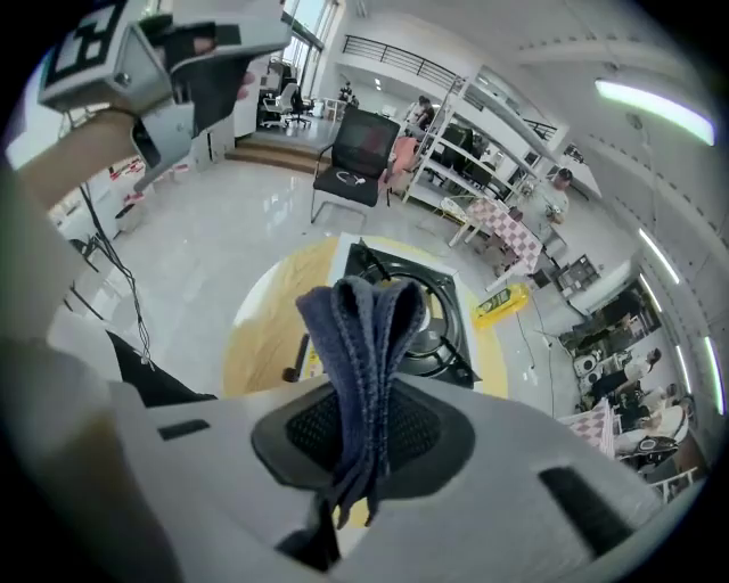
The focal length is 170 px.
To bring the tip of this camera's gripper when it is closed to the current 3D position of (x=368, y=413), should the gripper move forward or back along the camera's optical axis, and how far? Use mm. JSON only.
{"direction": "back", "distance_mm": 28}

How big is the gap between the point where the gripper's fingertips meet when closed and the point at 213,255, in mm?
1480

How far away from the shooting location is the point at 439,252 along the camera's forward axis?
1.913m

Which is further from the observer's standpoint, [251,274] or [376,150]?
[376,150]

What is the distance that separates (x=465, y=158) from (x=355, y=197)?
2.811 metres

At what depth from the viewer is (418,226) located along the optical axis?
209.1 cm

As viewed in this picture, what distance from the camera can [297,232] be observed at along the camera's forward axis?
1.395m

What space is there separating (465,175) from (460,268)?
7.078ft

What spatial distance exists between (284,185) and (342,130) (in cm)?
98.3

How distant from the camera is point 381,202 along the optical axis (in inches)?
84.16

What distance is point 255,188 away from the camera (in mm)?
1578

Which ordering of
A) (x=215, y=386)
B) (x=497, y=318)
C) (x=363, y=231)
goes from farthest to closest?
(x=363, y=231) → (x=215, y=386) → (x=497, y=318)

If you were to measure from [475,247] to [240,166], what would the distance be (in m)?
3.622

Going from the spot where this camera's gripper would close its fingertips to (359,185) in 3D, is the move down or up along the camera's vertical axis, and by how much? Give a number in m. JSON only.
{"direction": "up", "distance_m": 0.881}

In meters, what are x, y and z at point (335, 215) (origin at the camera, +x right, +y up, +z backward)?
(-0.299, 0.730, -1.678)

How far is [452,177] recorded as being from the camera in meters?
2.124

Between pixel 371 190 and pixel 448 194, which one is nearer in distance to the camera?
pixel 371 190

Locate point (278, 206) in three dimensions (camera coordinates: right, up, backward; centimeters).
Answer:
(-85.4, 79.5, -151.2)

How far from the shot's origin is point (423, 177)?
9.263ft

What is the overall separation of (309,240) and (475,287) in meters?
1.832

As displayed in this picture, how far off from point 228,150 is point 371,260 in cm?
332.3

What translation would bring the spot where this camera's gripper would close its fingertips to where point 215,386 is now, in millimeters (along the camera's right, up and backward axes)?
(-773, -472, -549)

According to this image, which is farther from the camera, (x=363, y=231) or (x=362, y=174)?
(x=363, y=231)

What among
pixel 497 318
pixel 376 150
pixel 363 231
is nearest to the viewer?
pixel 497 318

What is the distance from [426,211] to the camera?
8.047ft

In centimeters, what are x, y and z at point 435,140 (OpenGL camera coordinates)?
(89.7, 184.7, -168.9)

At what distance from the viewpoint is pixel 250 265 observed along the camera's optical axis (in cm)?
109.2
